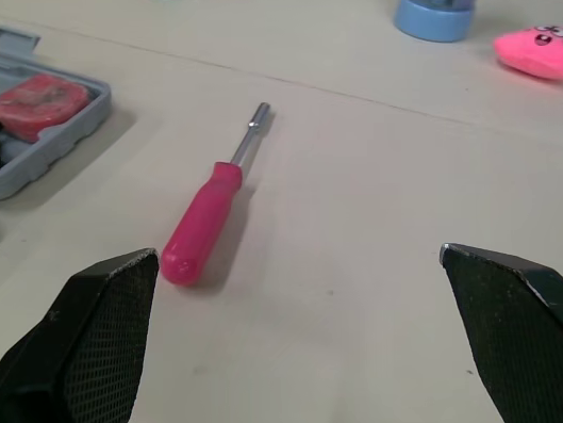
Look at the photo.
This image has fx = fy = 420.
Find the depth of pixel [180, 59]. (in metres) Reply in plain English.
From the viewpoint of this photo, pixel [180, 59] is 0.366 metres away.
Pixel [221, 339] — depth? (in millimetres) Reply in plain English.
The distance from the camera to pixel [221, 339] is 183 millimetres.
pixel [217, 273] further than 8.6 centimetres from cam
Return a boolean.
True
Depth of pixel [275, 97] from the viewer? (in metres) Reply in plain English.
Pixel [275, 97] is at a depth of 0.332 metres.
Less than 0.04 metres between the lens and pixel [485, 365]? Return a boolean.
False
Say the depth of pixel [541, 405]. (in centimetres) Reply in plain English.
From the viewpoint of this photo, pixel [541, 405] is 6.7 centimetres away.
